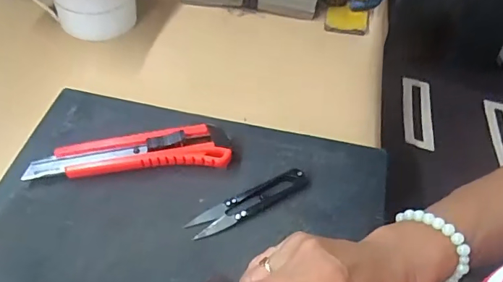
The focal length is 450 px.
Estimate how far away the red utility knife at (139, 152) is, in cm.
35.4
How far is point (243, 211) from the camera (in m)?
0.335
